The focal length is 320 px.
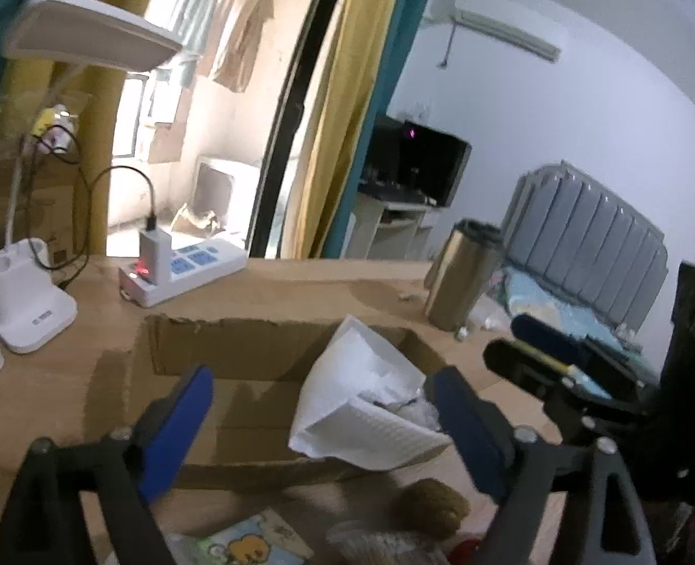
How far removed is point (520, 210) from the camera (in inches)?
75.30

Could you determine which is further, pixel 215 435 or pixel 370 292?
pixel 370 292

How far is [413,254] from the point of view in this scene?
1.93m

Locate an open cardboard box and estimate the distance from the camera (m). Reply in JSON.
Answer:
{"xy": [239, 345], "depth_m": 0.255}

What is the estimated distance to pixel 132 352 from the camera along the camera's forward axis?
0.17 meters

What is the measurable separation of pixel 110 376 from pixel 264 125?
176.2 centimetres

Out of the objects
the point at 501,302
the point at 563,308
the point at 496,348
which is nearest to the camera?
the point at 496,348

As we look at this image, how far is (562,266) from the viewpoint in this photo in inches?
74.64

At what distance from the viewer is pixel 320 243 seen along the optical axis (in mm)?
1178

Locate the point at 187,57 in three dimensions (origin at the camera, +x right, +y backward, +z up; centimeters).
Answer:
(-69.5, -101.8, 103.0)

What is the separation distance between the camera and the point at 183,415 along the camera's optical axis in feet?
0.27

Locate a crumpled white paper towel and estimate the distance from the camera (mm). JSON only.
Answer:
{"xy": [358, 406], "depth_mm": 191}

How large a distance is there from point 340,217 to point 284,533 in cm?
117.7

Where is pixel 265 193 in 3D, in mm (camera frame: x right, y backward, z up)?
(-339, -1259, 375)

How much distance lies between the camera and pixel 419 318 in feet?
1.62

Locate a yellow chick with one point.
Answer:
(250, 561)

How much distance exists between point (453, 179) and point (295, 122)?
1056mm

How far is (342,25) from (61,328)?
1.07m

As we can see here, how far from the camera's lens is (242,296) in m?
0.41

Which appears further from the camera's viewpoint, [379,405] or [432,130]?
[432,130]
